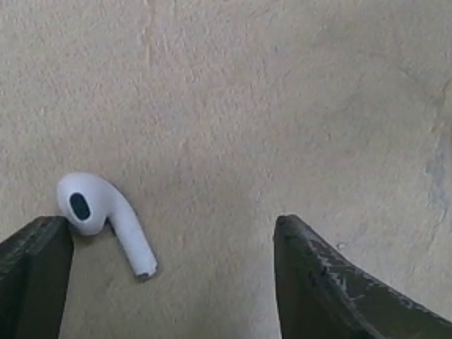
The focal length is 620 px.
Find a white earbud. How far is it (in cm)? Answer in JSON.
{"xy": [88, 199], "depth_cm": 15.5}
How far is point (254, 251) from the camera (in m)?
0.164
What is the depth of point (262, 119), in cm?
16.7
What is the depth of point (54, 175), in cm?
15.4
